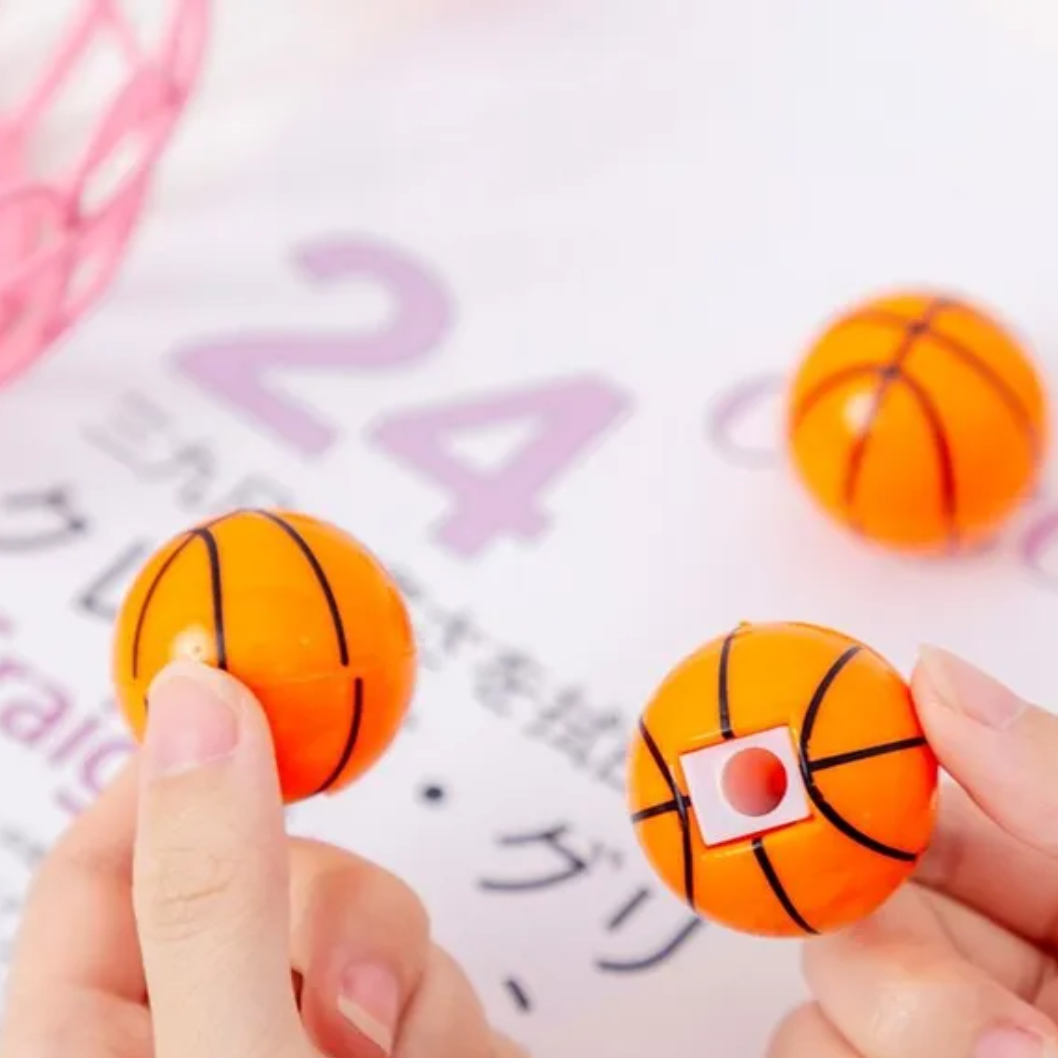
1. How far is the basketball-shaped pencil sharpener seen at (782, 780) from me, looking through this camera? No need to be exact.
0.33 m
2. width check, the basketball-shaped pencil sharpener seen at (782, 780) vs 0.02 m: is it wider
yes
